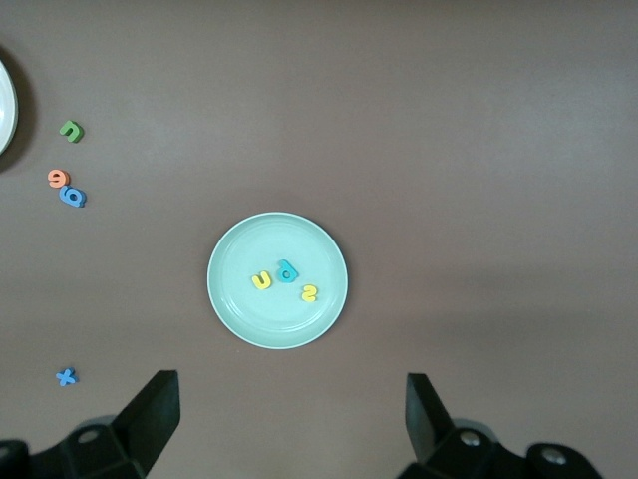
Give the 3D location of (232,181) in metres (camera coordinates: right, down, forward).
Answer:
(-0.127, -0.086, 0.553)

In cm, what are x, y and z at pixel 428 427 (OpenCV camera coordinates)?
(3.3, 5.7, 11.7)

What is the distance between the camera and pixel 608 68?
522 millimetres

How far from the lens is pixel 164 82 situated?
536 millimetres

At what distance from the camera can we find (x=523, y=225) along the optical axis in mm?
553

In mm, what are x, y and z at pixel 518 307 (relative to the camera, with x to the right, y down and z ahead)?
(293, 99, 570)

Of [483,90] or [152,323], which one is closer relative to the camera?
[483,90]

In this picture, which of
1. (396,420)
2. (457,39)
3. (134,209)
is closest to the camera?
(457,39)

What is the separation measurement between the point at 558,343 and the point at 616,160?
27.8cm

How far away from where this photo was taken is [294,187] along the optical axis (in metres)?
0.553

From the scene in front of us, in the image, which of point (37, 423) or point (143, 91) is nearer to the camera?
point (143, 91)

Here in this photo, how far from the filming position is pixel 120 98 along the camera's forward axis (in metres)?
0.540

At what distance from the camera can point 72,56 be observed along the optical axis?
53.3 centimetres

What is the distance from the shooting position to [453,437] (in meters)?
0.106

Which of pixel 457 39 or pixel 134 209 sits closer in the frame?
pixel 457 39

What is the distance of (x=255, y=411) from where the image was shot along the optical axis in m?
0.601

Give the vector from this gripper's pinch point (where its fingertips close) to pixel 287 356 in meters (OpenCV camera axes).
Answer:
(-0.041, 0.116, 0.424)

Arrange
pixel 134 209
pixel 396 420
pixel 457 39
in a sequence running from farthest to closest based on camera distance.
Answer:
pixel 396 420
pixel 134 209
pixel 457 39

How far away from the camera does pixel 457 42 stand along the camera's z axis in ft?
1.711

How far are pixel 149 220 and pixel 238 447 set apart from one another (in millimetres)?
382

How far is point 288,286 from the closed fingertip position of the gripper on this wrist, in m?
0.404

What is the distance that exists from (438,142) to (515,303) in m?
0.265

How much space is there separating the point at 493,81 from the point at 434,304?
325mm

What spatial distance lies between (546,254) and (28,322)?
0.788 meters

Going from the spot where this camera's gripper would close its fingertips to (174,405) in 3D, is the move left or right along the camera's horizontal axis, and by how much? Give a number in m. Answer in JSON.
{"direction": "left", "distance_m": 0.046}

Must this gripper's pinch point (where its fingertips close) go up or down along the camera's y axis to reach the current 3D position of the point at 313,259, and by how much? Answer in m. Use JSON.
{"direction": "up", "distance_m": 0.033}

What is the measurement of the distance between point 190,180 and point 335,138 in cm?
21.5
